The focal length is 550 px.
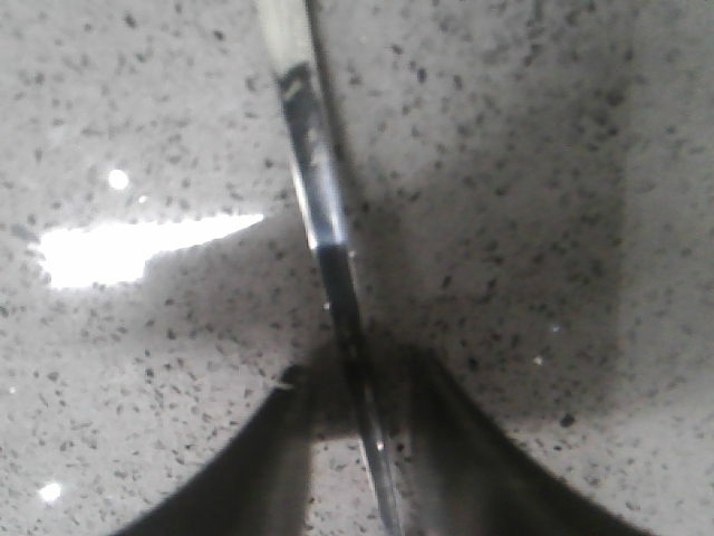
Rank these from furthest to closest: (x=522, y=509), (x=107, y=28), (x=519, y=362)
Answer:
(x=519, y=362), (x=107, y=28), (x=522, y=509)

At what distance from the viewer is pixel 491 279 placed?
0.390ft

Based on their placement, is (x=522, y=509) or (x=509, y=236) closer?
(x=522, y=509)

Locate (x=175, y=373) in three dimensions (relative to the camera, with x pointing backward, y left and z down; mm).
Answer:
(-126, 41, 27)

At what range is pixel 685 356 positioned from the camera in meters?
0.125

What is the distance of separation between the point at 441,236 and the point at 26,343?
0.095 metres

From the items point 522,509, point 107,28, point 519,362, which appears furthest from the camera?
point 519,362

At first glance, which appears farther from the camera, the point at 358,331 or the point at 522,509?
the point at 358,331

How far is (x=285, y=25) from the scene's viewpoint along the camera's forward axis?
4.03 inches

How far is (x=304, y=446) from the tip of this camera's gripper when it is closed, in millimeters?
21

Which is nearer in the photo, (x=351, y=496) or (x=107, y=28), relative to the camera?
(x=107, y=28)

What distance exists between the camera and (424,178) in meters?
0.112

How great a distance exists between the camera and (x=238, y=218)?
0.115 metres

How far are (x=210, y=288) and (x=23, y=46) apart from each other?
0.058 metres

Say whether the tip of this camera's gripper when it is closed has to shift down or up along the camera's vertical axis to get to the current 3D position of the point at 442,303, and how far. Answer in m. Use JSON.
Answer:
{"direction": "up", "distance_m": 0.021}

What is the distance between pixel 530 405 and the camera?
0.129 m

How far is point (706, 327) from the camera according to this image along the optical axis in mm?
123

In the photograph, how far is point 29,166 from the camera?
111mm

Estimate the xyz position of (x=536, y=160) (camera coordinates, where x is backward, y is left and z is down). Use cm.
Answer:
(-11.1, -3.7, -1.9)

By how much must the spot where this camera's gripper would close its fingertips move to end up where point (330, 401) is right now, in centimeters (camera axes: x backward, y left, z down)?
(-1.2, 0.8, 0.2)

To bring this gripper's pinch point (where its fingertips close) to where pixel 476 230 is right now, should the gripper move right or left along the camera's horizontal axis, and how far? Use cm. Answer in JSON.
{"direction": "right", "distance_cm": 2.3}

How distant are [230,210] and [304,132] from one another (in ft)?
0.074

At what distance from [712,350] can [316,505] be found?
0.099 m

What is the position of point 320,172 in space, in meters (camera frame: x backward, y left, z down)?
(-0.111, 0.007, -0.017)

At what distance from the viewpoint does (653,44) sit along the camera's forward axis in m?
0.105

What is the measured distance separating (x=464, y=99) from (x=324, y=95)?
0.090 feet
